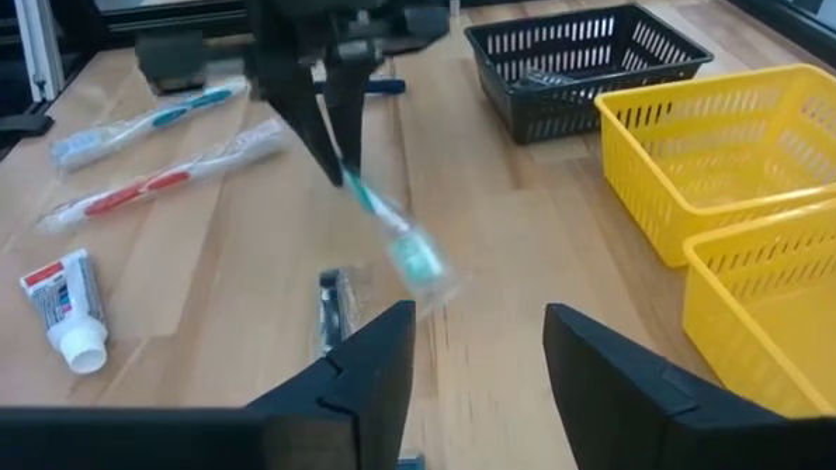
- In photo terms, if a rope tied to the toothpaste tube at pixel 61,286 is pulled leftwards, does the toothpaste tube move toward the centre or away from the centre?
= away from the centre
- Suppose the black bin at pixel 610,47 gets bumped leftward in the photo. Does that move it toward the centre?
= yes
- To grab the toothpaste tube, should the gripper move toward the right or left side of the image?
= left
